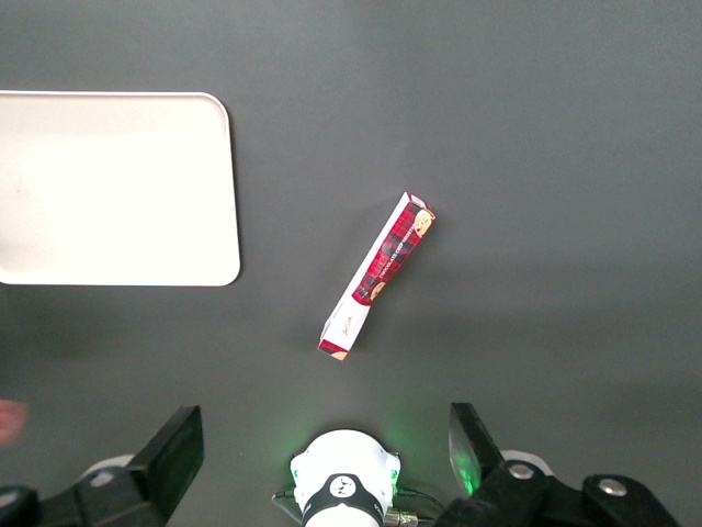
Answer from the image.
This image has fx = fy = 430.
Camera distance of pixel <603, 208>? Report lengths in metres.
0.592 metres
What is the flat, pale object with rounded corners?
A tray
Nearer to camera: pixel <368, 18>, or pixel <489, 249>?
Pixel <368, 18>
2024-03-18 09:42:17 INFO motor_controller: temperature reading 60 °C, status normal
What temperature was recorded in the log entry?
The recorded temperature was 60 °C.
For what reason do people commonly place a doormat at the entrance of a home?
A doormat allows people to wipe dirt and moisture from their shoes before they enter.
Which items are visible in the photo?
A white tray, a red and white box, and parts of a robotic gripper
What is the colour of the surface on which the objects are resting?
The surface is dark grey.
